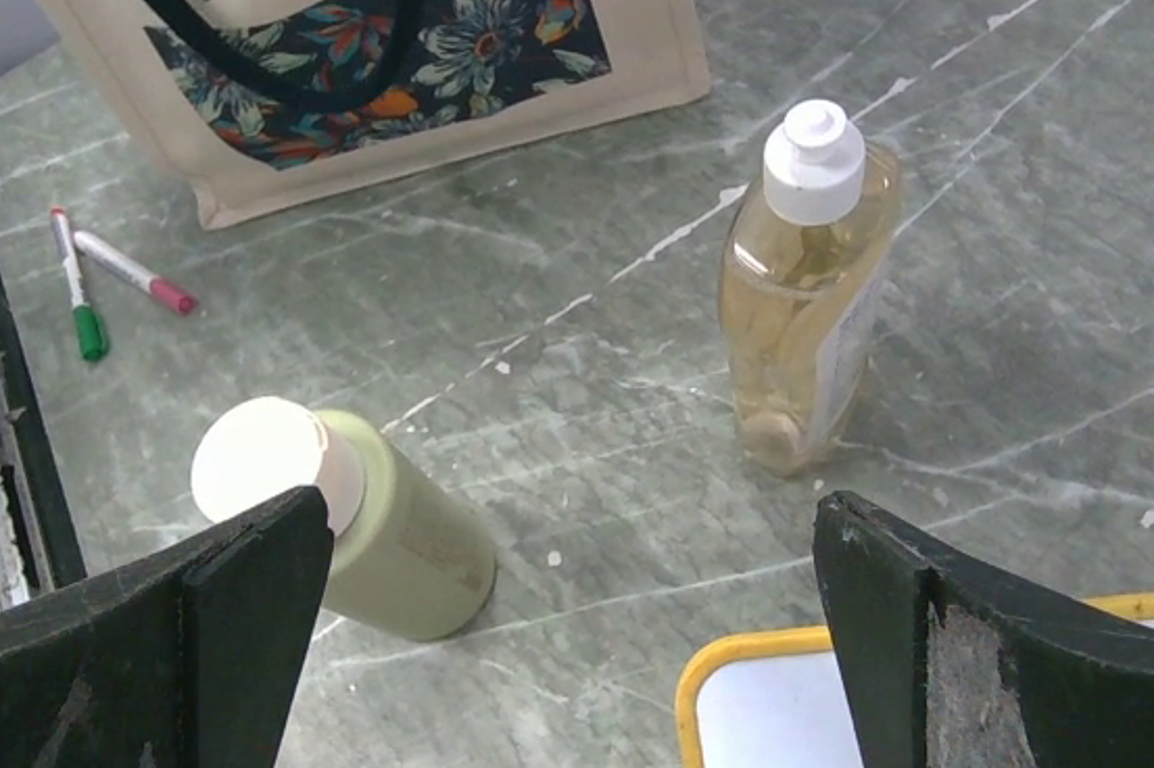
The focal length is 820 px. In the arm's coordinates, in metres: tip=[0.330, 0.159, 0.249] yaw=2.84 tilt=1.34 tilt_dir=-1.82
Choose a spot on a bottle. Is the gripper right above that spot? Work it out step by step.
Bottle: at (810, 234)
Going straight down, the gripper lands at: (704, 675)
Error right in the picture: about 0.053 m
Error up in the picture: about 0.112 m
Picture right, in the arm's axes = (cos(yaw), sin(yaw)) = (cos(2.84), sin(2.84)) = (-0.955, 0.297)
Picture up, in the arm's axes = (-sin(yaw), cos(yaw)) = (-0.297, -0.955)
Move = error right * picture right + error up * picture up = 0.053 * (-0.955, 0.297) + 0.112 * (-0.297, -0.955) = (-0.084, -0.091) m
New position = tip + move = (0.330, 0.159) + (-0.084, -0.091) = (0.246, 0.068) m
Distance to move = sqrt((-0.084)^2 + (-0.091)^2) = 0.124 m
Lined up (within 0.02 m)? 0.124 >= 0.02, so no
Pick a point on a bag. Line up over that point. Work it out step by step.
Bag: at (297, 57)
Going straight down, the gripper lands at: (704, 675)
Error right in the picture: about -0.188 m
Error up in the picture: about 0.298 m
Picture right, in the arm's axes = (cos(yaw), sin(yaw)) = (cos(2.84), sin(2.84)) = (-0.955, 0.297)
Picture up, in the arm's axes = (-sin(yaw), cos(yaw)) = (-0.297, -0.955)
Move = error right * picture right + error up * picture up = -0.188 * (-0.955, 0.297) + 0.298 * (-0.297, -0.955) = (0.091, -0.340) m
New position = tip + move = (0.330, 0.159) + (0.091, -0.340) = (0.421, -0.181) m
Distance to move = sqrt(0.091^2 + (-0.340)^2) = 0.352 m
Lined up to begin with (within 0.02 m)? 0.352 >= 0.02, so no
